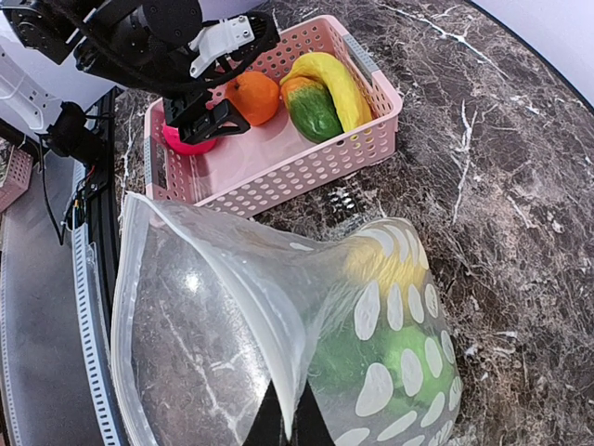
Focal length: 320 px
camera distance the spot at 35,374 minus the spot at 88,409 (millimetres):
64
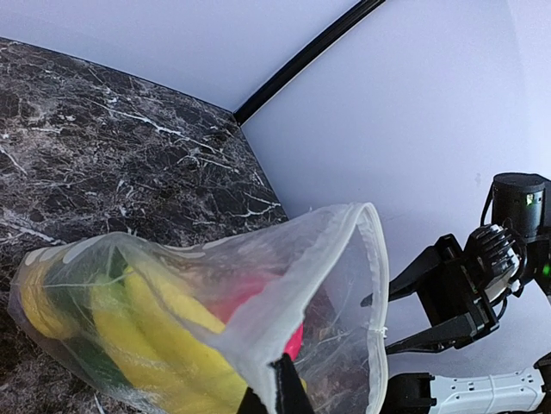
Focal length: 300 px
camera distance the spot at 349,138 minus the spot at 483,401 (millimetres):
381
